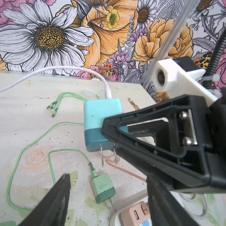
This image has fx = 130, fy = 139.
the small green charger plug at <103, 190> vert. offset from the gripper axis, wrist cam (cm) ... 18.1 down
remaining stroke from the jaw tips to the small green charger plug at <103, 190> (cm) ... 10.8
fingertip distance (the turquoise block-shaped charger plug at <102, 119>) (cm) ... 4.9
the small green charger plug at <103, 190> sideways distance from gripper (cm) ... 1.0 left
